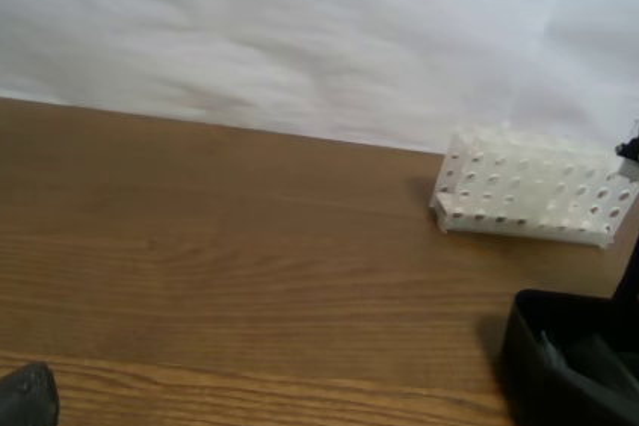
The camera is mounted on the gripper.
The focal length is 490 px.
The overall length of the perforated white rack at (529, 185) works out to 0.185 m.
